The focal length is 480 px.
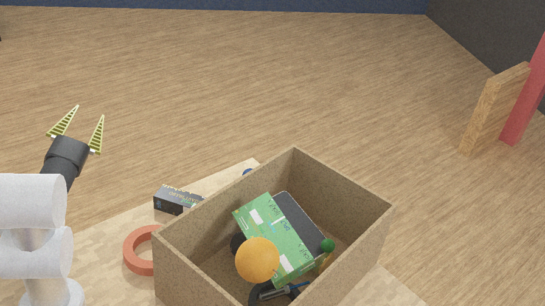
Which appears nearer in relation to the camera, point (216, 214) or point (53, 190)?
point (53, 190)

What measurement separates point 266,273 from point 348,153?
2131 millimetres

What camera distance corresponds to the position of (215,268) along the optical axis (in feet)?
3.138

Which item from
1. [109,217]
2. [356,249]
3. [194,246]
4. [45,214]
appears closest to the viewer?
[45,214]

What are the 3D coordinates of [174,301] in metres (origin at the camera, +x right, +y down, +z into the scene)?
(-0.173, 0.263, 0.846)

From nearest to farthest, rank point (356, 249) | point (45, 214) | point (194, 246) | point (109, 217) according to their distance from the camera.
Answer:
1. point (45, 214)
2. point (356, 249)
3. point (194, 246)
4. point (109, 217)

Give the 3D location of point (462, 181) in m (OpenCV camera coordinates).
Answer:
(1.091, 0.166, 2.741)

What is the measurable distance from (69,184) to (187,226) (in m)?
0.272

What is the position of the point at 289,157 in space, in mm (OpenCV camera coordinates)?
(36, 10, 1037)

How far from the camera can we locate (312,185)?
40.94 inches

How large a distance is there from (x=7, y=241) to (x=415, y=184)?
7.537ft

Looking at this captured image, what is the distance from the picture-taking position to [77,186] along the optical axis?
237.3 cm

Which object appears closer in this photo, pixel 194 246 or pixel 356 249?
pixel 356 249

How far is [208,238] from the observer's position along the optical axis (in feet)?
3.067

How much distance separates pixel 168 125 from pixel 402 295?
7.048 ft

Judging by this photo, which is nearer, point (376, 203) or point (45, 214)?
point (45, 214)

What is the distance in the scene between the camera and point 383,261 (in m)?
2.200

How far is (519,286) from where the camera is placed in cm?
217.0

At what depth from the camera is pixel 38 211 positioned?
671mm

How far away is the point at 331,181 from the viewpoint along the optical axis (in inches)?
39.23

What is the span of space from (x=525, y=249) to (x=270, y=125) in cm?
154.9

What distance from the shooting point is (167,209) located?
1059 millimetres

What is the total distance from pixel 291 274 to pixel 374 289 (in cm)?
24.1
